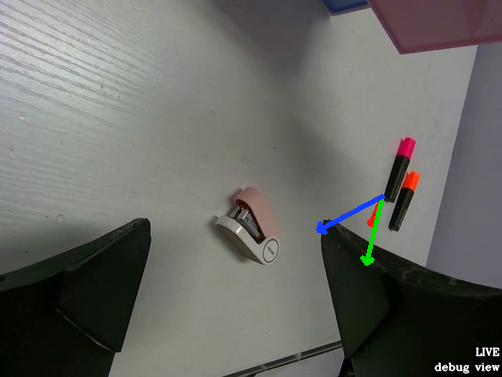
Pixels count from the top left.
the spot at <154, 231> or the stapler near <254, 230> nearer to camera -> The spot at <154, 231>.
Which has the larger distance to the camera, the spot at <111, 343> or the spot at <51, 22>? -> The spot at <51, 22>.
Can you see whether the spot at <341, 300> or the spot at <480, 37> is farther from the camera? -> The spot at <480, 37>.
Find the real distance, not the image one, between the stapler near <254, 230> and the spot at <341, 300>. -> 142 millimeters.
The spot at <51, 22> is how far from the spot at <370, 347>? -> 201 millimeters.
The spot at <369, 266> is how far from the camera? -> 90 millimeters.
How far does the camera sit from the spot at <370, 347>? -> 89 millimeters.
